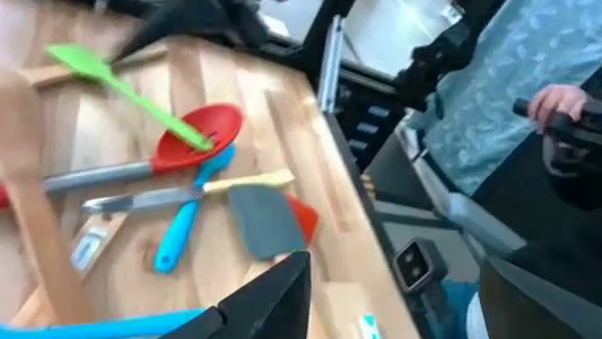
Which way does the blade need to move, left or right, to be horizontally centred in the photo?
(a) right (b) left
(a)
Would going 13 cm forward take the gripper's fingertips beyond the blade?
(a) Yes (b) No
(b)
